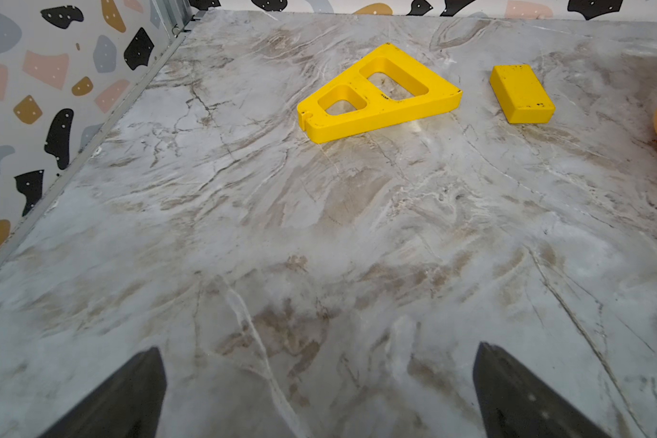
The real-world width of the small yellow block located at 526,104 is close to 0.04 meters.
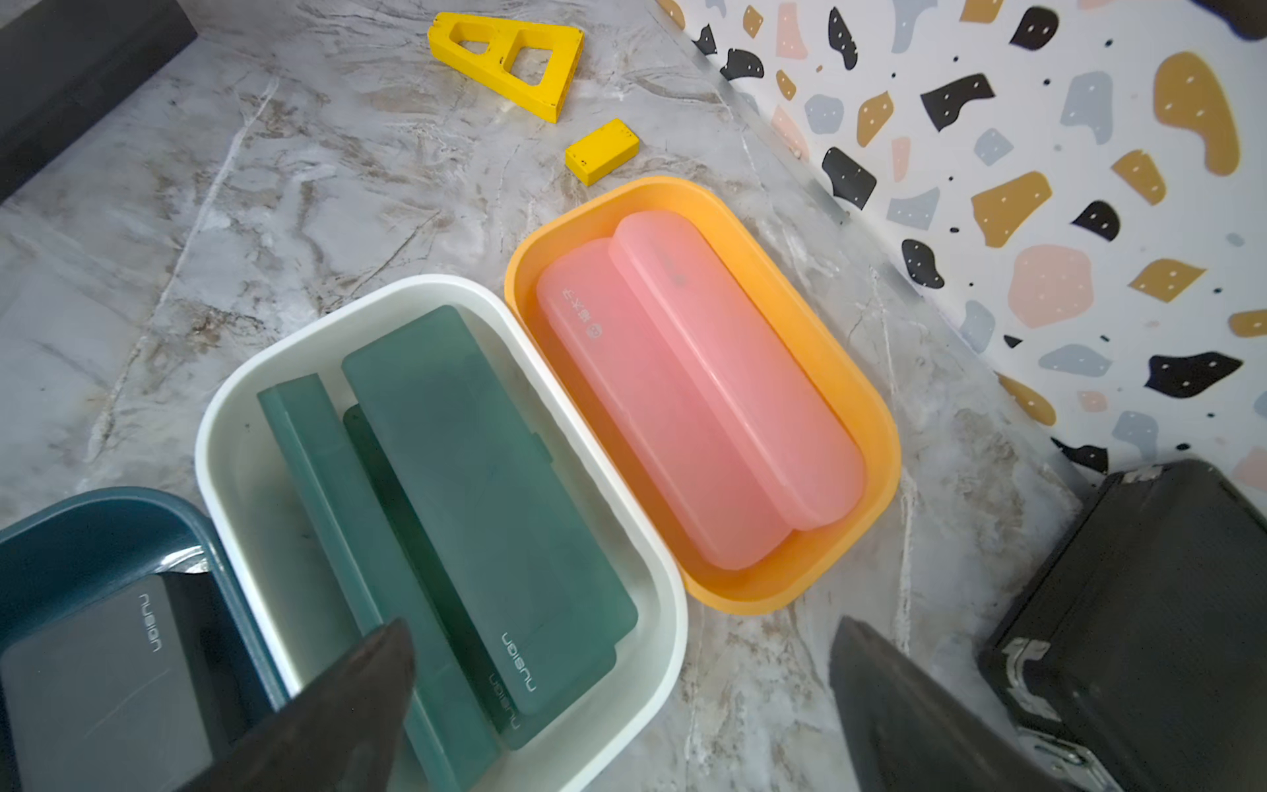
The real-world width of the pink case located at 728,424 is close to 0.12 meters.
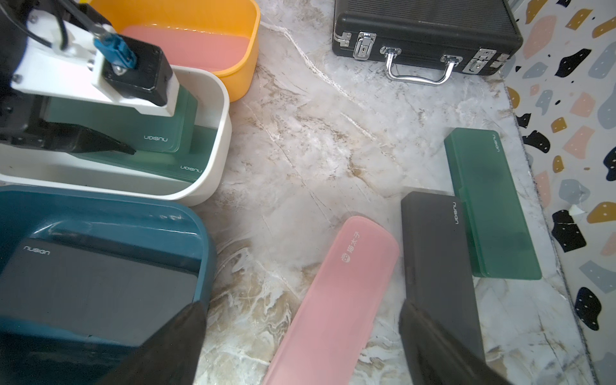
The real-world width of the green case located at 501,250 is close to 0.08 meters.
